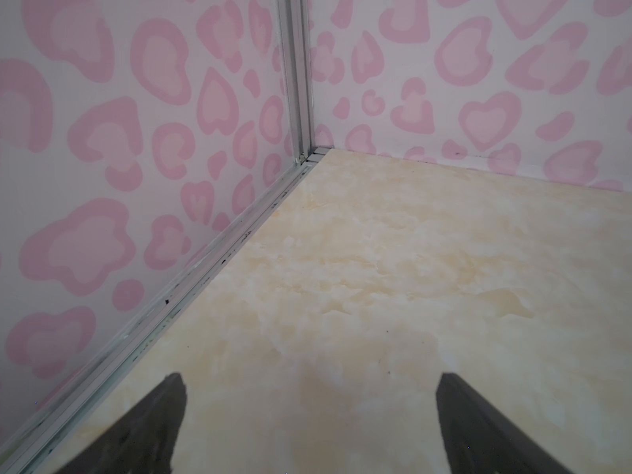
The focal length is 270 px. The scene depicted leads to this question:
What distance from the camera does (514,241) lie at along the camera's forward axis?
275 mm

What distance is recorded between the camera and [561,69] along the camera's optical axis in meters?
0.328

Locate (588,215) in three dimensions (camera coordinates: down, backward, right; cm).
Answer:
(-2.2, -29.2, 29.8)

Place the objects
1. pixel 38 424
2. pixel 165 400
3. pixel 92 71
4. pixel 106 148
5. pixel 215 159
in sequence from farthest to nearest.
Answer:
pixel 215 159 > pixel 106 148 > pixel 92 71 > pixel 38 424 > pixel 165 400

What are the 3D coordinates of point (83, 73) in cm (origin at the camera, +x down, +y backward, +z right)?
(-12.8, -21.7, -19.4)

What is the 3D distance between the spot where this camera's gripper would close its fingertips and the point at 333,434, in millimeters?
101

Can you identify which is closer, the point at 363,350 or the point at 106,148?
the point at 363,350

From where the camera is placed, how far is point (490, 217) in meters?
0.303

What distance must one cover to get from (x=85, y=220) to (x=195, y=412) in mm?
194

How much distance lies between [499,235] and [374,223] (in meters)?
0.130

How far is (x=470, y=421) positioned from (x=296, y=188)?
0.326 m

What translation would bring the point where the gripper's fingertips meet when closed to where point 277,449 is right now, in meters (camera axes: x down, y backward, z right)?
(0.074, -0.070, -0.023)

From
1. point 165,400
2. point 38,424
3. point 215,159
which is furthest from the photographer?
point 215,159

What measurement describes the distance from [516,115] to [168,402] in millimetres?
484

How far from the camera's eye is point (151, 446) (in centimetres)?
7.6

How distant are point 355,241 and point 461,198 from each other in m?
0.150

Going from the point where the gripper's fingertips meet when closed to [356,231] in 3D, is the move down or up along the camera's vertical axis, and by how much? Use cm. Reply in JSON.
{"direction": "up", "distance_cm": 5.6}

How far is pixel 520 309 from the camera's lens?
0.729 ft

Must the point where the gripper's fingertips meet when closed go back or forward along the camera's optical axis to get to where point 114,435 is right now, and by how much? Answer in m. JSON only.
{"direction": "back", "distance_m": 0.029}

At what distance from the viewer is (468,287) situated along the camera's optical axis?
0.240 m

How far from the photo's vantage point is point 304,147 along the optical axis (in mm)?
509

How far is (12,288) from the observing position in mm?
212

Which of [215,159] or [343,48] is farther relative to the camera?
[343,48]

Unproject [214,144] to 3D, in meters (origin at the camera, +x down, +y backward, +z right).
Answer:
(-0.115, -0.350, -0.135)

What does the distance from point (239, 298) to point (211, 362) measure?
5.6 centimetres

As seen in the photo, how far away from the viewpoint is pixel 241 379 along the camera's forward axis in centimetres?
19.7

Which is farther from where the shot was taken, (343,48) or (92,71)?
(343,48)
